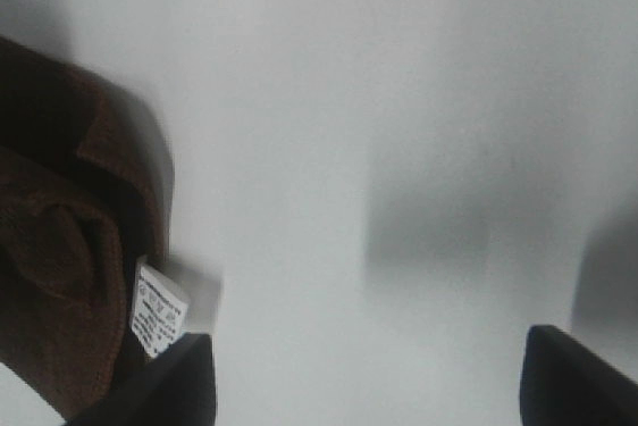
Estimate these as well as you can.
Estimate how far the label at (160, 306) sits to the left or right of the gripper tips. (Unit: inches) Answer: To line the gripper up with the label at (160, 306), it needs to move 2.8 in left.
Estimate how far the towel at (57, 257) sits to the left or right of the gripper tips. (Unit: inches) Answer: To line the gripper up with the towel at (57, 257), it needs to move 4.6 in left.
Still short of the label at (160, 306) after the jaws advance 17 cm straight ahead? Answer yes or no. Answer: No.
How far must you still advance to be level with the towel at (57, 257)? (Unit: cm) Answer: The towel at (57, 257) lies ahead of the gripper tips, along the gripper axis, by 10.3 cm.
